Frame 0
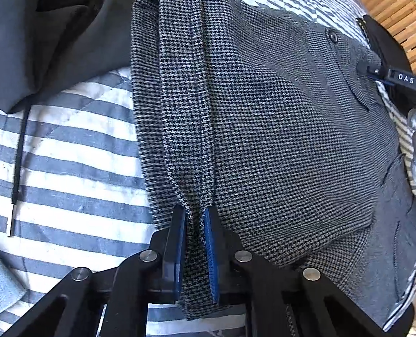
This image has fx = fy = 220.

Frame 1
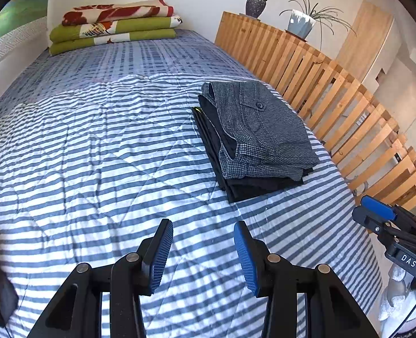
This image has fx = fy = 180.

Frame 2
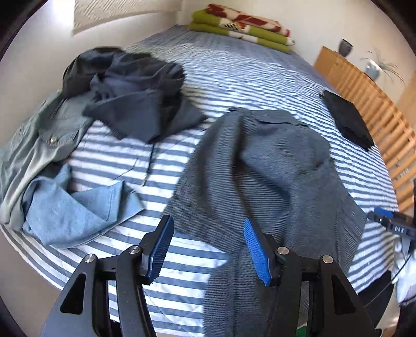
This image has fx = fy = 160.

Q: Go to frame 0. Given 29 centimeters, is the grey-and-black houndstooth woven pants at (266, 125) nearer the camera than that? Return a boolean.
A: true
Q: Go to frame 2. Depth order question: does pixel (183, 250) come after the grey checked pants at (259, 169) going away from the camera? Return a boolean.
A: false
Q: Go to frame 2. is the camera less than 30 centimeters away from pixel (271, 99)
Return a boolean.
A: false
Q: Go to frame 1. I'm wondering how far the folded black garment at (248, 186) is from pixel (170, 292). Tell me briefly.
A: Close to 19.1 centimeters.
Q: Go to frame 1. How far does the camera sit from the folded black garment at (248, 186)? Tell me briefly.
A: Somewhere near 26.5 centimeters.
